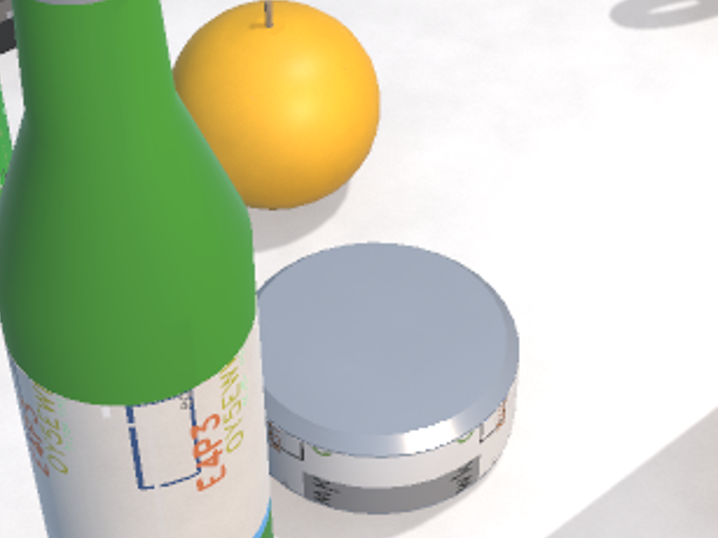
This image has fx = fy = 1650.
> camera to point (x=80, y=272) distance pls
34.5 centimeters.
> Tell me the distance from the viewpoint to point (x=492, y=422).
47.8 centimeters.
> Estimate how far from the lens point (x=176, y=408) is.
37.2 centimeters.
